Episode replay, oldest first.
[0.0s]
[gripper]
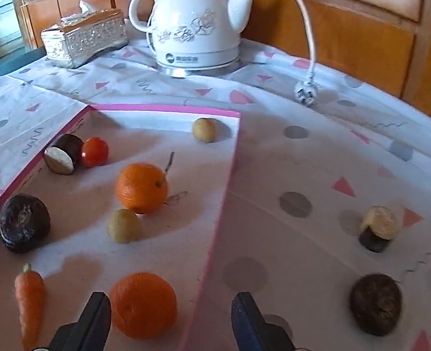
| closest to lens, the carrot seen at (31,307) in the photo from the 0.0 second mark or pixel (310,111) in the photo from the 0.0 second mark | the carrot seen at (31,307) in the photo from the 0.0 second mark |
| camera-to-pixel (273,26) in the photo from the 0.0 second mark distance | 49cm |
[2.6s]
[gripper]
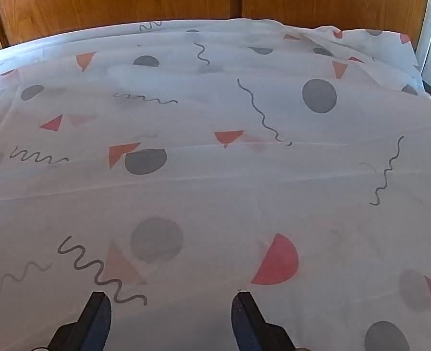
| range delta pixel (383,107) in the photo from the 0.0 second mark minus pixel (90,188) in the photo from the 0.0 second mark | 14cm |
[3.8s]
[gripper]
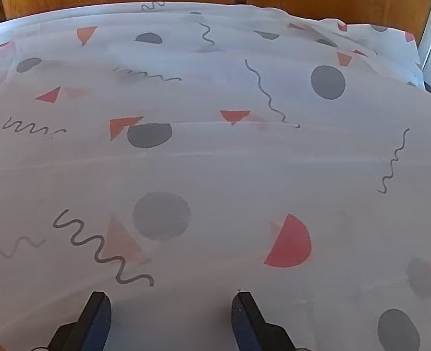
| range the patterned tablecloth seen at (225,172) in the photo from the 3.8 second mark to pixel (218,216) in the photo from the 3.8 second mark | 3cm |
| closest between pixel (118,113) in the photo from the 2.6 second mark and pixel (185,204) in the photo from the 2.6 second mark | pixel (185,204) in the photo from the 2.6 second mark |
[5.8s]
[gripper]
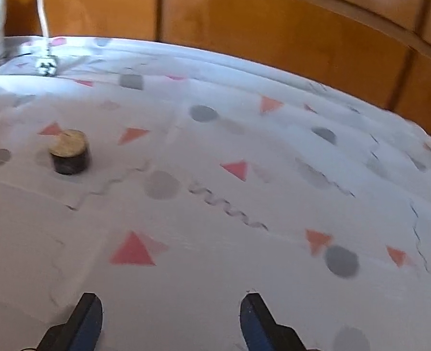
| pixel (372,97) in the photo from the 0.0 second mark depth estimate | 41cm |
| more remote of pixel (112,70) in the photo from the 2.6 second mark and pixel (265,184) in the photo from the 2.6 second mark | pixel (112,70) in the photo from the 2.6 second mark |
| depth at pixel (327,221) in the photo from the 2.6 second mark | 17cm |
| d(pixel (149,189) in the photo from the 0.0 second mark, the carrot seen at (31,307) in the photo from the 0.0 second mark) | 12cm |
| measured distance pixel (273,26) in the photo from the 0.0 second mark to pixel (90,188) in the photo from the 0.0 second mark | 43cm |
